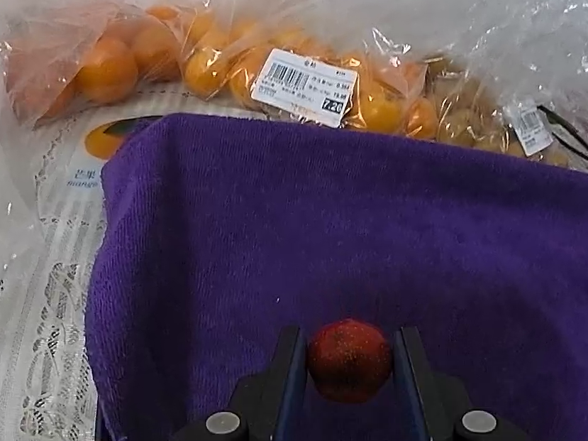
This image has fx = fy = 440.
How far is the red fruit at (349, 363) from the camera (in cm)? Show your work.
Real size ~ 2.4 cm
Opposite edges: (349, 319), (349, 403)
Size in the image = 403 - 319 = 84 px
Depth = focal length * real size / size in the image = 440 * 2.4 / 84 = 12.6 cm
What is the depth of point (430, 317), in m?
0.182
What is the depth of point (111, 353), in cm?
10.5
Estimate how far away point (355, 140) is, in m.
0.205
